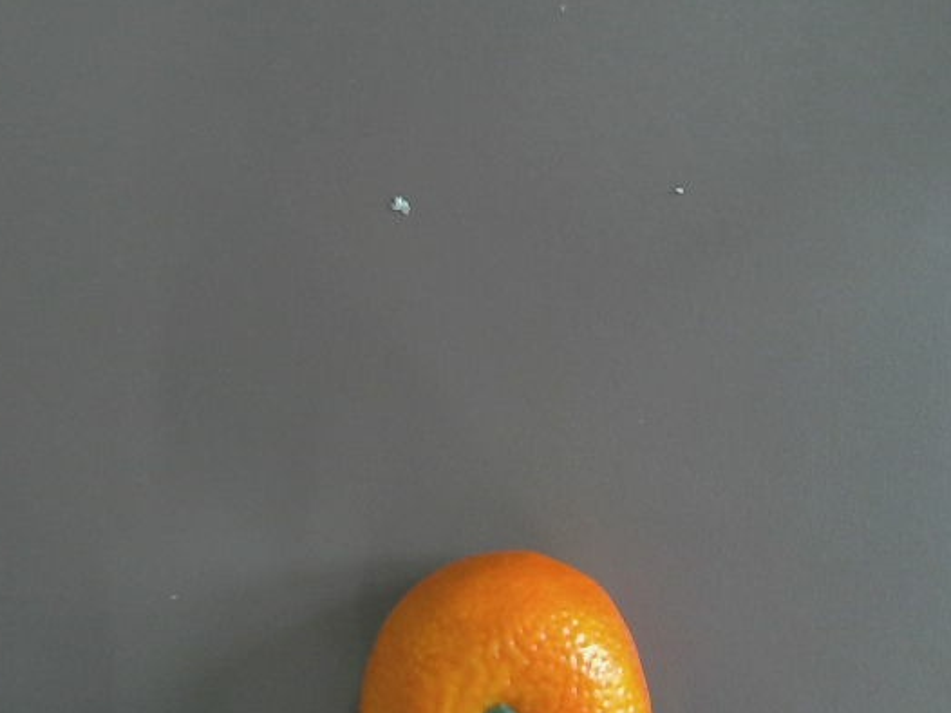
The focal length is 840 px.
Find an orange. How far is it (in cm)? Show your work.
Position in the image: (507, 679)
Edges: (366, 670), (642, 670)
Size in the image = 642 - 366 = 276 px
Real size ~ 6.6 cm
Distance from the camera = focal length * real size / size in the image = 840 * 6.6 / 276 = 20.1 cm
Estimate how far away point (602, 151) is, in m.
0.25
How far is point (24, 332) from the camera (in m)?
0.27
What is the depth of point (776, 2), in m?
0.25
